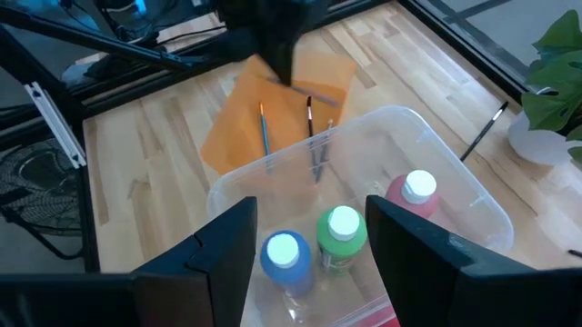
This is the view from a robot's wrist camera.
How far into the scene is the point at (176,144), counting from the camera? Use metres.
That's 0.529 metres.
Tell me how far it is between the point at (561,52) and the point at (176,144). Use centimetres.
55.8 centimetres or so.
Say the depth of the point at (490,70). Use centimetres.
53.8 centimetres or so.
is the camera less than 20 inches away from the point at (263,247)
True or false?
true
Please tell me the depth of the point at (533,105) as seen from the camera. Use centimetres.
33.5 centimetres from the camera.
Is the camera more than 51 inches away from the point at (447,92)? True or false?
false
